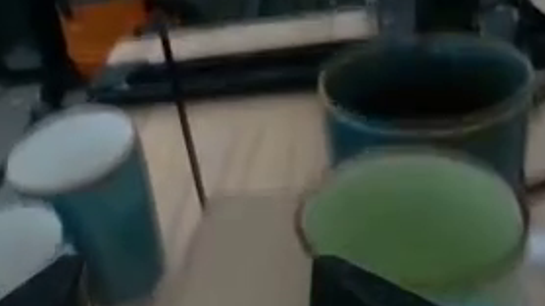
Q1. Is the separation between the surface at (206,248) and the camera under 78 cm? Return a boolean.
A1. True

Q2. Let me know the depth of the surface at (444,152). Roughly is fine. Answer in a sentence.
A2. The depth at the surface at (444,152) is 30 cm.

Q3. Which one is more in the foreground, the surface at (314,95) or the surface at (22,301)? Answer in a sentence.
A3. The surface at (314,95) and the surface at (22,301) differ in depth, and the closer of them is the surface at (22,301).

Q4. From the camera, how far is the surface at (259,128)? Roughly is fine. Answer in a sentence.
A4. Measured from the camera, the surface at (259,128) is 61 cm away.

